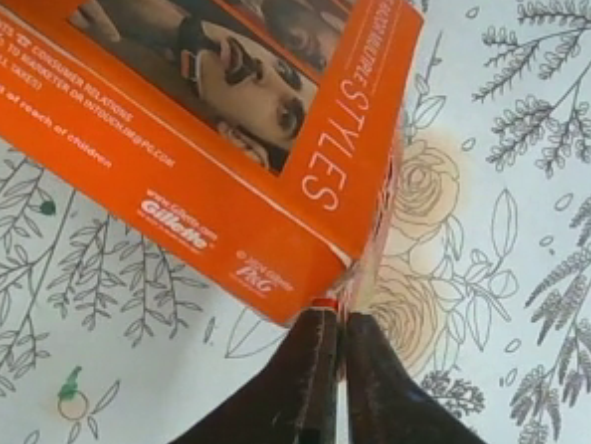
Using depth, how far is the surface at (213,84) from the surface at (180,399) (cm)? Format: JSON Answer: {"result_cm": 12.2}
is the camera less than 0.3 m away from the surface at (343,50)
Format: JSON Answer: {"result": true}
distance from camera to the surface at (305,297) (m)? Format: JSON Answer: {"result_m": 0.134}
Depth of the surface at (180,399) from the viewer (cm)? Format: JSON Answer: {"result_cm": 22.5}
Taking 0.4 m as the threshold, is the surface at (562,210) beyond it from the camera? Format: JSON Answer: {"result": false}
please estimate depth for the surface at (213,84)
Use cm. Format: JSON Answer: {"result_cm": 12.9}
